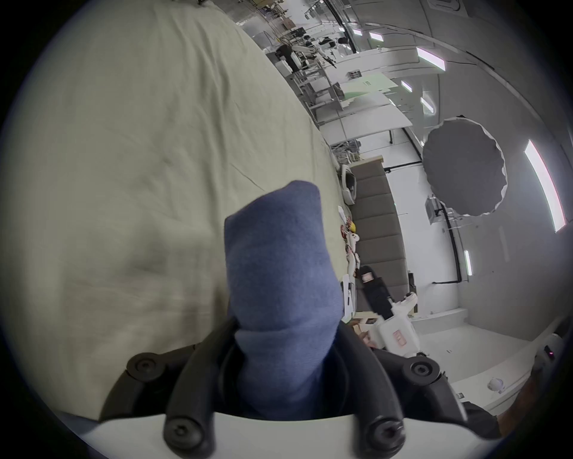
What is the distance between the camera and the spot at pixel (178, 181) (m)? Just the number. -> 0.173
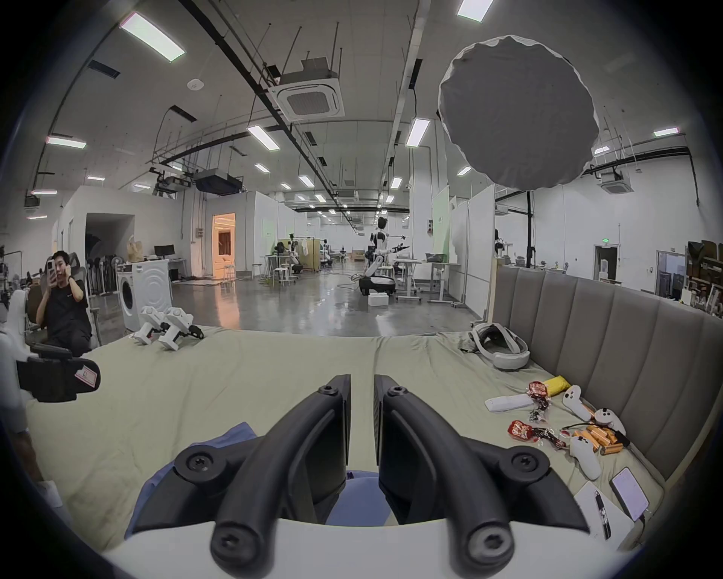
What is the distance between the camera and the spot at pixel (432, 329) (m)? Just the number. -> 2.449
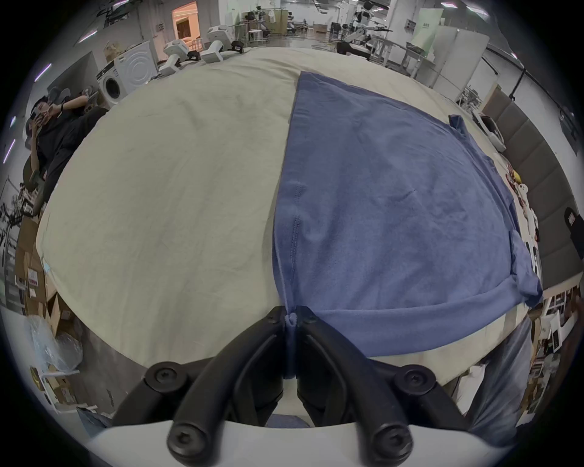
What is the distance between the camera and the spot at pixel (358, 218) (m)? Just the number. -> 0.155
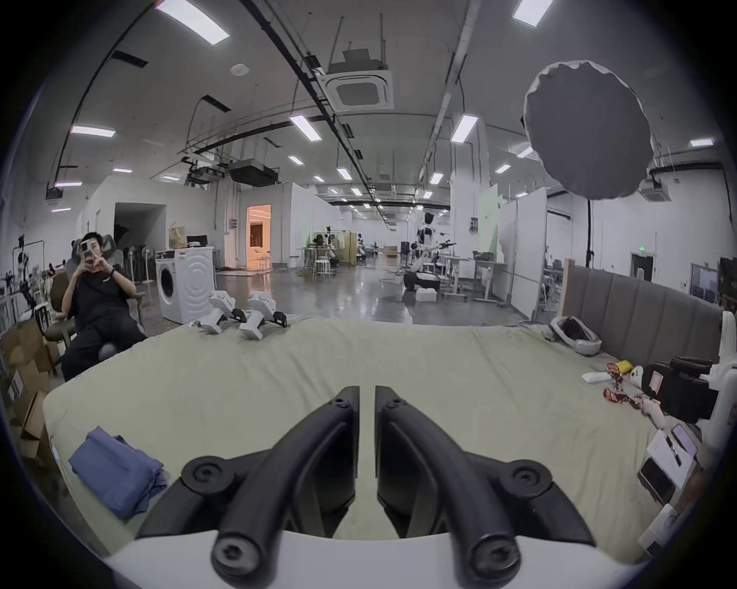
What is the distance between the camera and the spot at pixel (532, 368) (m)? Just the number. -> 0.570
